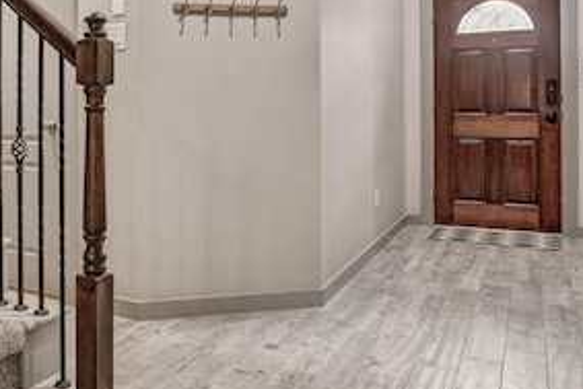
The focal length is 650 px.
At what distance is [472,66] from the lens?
5441 mm

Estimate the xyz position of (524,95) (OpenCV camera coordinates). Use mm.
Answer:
(1690, -772, 5339)

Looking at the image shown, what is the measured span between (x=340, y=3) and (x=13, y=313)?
2.58 m

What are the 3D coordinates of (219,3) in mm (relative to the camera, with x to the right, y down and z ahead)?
(-335, -909, 3030)

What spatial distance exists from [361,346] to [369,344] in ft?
0.16

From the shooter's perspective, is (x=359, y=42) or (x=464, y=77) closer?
(x=359, y=42)

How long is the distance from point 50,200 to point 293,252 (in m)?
1.23

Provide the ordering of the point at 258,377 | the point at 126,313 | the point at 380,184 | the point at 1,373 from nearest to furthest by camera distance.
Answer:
the point at 1,373
the point at 258,377
the point at 126,313
the point at 380,184

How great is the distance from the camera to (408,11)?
5.50 metres

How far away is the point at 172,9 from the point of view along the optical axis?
2917 millimetres

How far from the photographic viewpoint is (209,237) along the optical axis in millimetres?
3157

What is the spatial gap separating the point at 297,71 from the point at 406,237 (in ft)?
7.56

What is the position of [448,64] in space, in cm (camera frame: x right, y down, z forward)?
(121, -105, 550)

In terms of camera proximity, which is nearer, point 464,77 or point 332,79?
point 332,79

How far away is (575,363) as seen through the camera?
2.91 meters

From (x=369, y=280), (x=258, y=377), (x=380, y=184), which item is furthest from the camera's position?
(x=380, y=184)

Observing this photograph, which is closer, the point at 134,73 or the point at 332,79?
the point at 134,73

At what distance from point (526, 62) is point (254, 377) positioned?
374cm

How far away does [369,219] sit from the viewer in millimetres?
4434

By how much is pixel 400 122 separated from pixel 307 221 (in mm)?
2314

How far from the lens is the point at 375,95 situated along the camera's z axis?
4576 millimetres

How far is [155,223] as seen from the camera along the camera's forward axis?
3030 millimetres

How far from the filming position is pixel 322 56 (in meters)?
3.35
